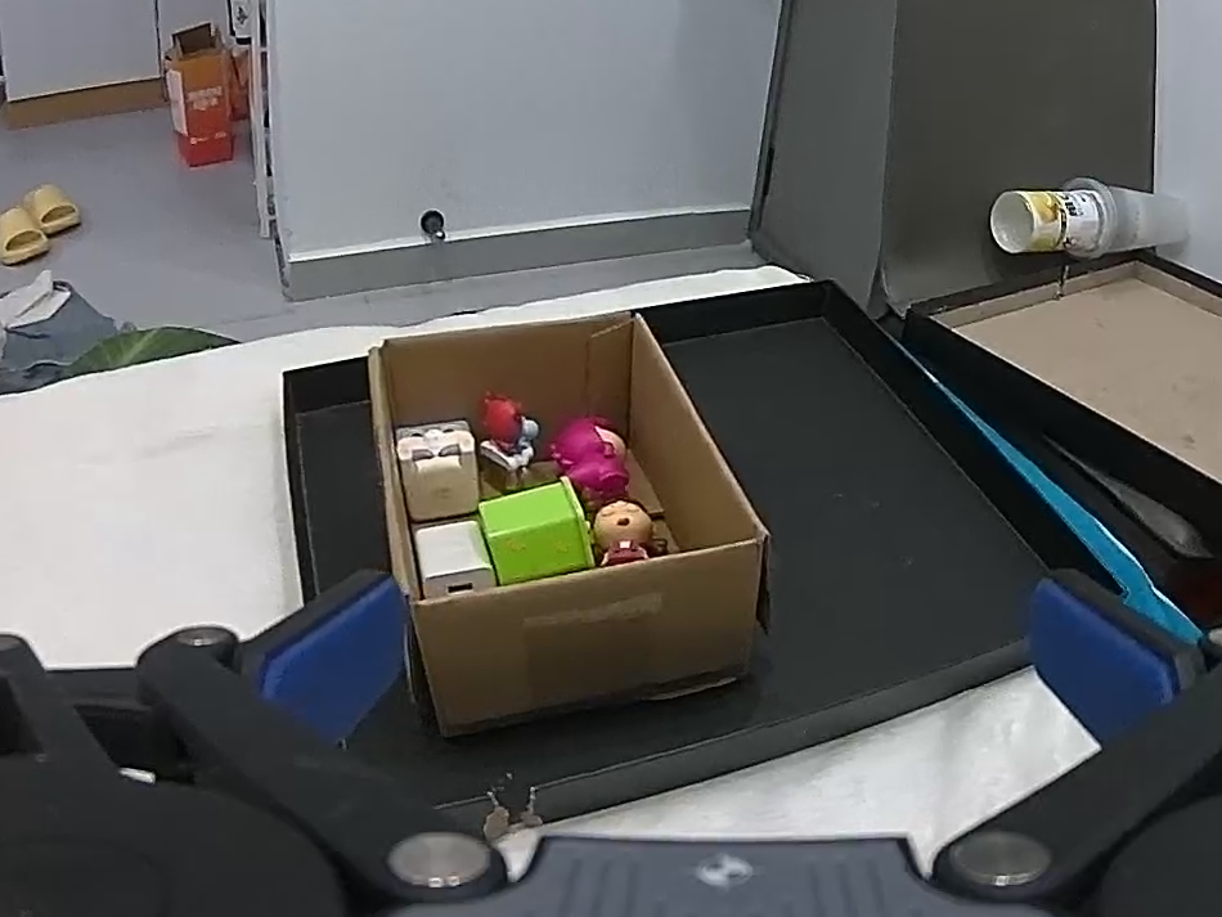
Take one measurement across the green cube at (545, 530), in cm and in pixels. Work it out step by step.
Real span ≈ 5.1 cm
Opposite edges: (487, 547), (585, 520)
Span in pixels = sqrt((585 - 487)^2 + (547 - 520)^2) = 102 px
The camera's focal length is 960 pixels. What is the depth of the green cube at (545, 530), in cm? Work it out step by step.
Depth = focal length * real span / span in pixels = 960 * 5.1 / 102 = 48.0 cm
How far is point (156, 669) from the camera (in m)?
0.079
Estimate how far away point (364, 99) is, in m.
1.494
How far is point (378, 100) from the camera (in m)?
1.503
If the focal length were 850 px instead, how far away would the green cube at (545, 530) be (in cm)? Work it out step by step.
Depth = focal length * real span / span in pixels = 850 * 5.1 / 102 = 42.5 cm
